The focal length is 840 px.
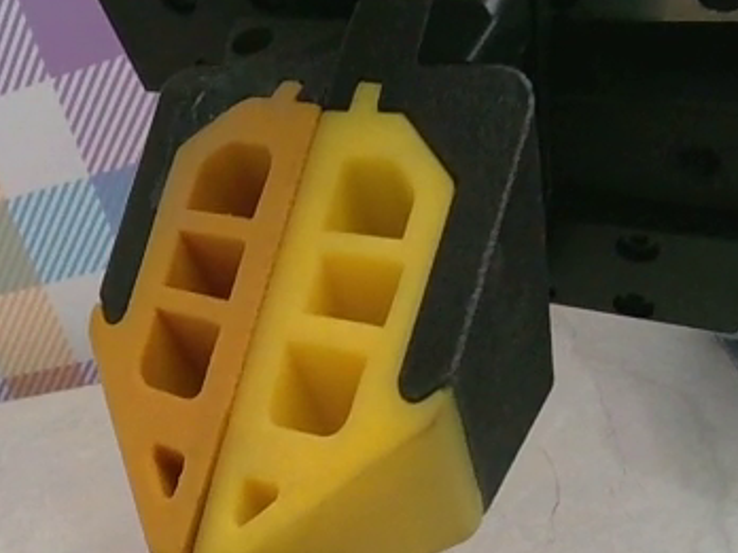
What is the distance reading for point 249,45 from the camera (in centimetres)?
12.1

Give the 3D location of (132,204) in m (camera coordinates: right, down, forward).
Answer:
(-0.032, -0.010, 0.111)

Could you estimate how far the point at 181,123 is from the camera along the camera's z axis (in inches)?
4.45

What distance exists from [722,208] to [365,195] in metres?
0.057

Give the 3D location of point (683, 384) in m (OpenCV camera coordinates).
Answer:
(0.184, 0.066, 0.525)

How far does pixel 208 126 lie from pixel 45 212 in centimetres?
68.4

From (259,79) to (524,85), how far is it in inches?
1.37

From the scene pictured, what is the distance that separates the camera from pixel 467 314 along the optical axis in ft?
0.298

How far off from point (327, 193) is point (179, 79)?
0.031 meters

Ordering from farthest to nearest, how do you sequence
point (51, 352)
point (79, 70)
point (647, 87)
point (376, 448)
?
1. point (51, 352)
2. point (79, 70)
3. point (647, 87)
4. point (376, 448)

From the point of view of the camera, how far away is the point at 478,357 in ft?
0.314

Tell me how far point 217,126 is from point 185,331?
28 millimetres

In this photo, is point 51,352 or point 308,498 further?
point 51,352

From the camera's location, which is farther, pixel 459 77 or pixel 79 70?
pixel 79 70

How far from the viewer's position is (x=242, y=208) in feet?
0.374

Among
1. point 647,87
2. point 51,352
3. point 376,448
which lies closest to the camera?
point 376,448

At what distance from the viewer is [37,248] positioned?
75.0 cm

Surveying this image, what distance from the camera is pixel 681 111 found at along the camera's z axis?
121mm

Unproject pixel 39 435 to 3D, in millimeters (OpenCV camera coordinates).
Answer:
(-273, 131, 652)

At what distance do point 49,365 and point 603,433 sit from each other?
1.798ft

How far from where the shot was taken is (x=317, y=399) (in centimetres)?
10.1

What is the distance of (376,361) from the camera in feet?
0.305

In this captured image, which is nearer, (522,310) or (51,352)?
(522,310)
